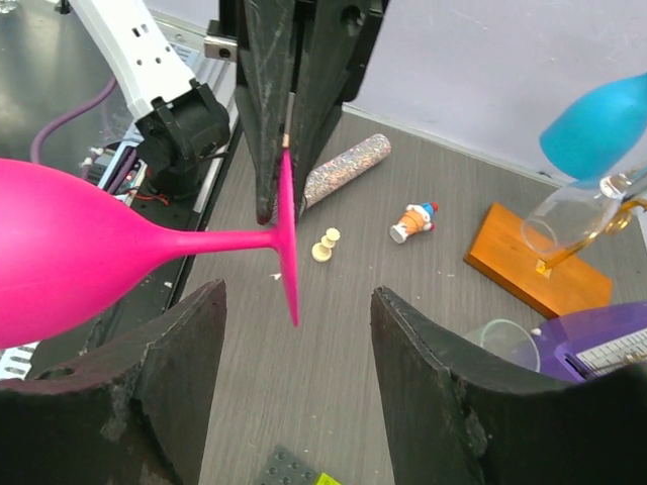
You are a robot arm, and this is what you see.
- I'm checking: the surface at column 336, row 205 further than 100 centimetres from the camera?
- no
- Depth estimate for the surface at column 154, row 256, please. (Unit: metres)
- approximately 0.173 metres
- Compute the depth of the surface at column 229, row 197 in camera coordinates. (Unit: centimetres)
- approximately 56.9 centimetres
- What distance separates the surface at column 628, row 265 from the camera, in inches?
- approximately 29.1 inches
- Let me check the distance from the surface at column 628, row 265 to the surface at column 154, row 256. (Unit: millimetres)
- approximately 803 millimetres
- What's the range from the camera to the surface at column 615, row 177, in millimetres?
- approximately 431 millimetres
